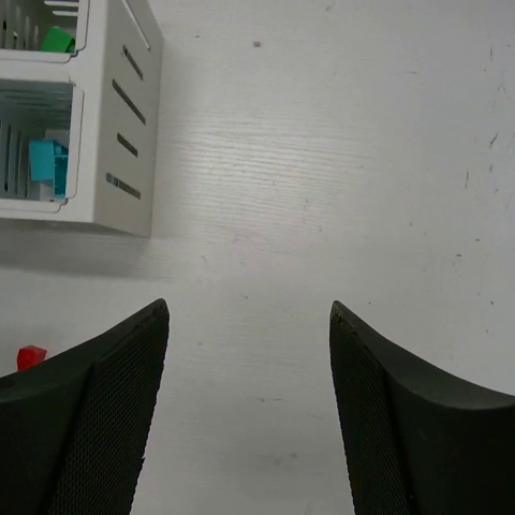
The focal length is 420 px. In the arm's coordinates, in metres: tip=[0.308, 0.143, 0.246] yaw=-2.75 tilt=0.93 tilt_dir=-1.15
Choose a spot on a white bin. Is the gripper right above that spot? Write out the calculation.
White bin: pixel (3, 93)
Spot straight below the gripper: (266, 293)
Error right in the image ≈ -0.176 m
Error up in the image ≈ 0.135 m
Image right, in the arm's axes = (cos(yaw), sin(yaw)) = (cos(-2.75), sin(-2.75)) = (-0.924, -0.382)
Image up, in the arm's axes = (-sin(yaw), cos(yaw)) = (0.382, -0.924)
Move = error right * image right + error up * image up = -0.176 * (-0.924, -0.382) + 0.135 * (0.382, -0.924) = (0.214, -0.058) m
New position = tip + move = (0.308, 0.143) + (0.214, -0.058) = (0.522, 0.085) m
Length of the move = sqrt(0.214^2 + (-0.058)^2) = 0.222 m
Lined up (within 0.02 m)? 0.222 >= 0.02, so no
